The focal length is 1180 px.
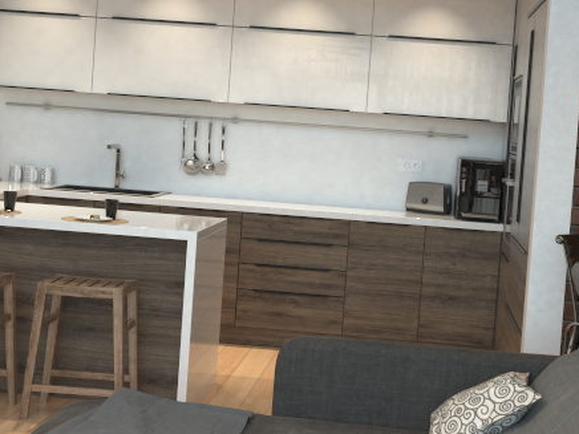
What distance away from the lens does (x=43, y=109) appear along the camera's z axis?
7.76 meters

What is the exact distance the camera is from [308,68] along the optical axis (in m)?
7.22

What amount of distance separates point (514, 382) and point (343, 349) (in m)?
0.62

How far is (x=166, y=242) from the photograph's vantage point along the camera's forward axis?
5501 millimetres

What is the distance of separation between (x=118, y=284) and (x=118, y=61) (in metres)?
2.44

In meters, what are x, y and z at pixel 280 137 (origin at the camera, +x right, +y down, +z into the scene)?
(-0.05, -0.51, 7.59)

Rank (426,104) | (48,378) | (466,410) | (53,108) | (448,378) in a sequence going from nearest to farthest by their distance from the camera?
(466,410) → (448,378) → (48,378) → (426,104) → (53,108)

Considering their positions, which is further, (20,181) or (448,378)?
(20,181)

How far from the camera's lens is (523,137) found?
18.9 feet

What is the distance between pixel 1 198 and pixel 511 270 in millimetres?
2883

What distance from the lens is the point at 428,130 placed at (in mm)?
7482

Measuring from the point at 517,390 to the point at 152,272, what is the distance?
2.42 m

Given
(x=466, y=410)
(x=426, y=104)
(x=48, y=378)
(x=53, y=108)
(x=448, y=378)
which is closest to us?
(x=466, y=410)

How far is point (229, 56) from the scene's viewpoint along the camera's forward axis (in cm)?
727

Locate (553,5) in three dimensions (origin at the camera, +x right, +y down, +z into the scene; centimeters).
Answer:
(114, -91, 500)

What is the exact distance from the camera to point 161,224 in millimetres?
5468

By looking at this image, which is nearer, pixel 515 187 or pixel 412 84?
pixel 515 187

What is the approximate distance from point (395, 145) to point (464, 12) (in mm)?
972

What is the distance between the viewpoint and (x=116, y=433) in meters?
3.40

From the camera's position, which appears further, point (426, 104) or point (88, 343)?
point (426, 104)

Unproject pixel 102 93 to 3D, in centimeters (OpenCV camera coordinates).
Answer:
(-116, -77, 738)

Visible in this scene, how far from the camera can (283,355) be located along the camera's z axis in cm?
392

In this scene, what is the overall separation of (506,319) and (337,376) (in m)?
2.45
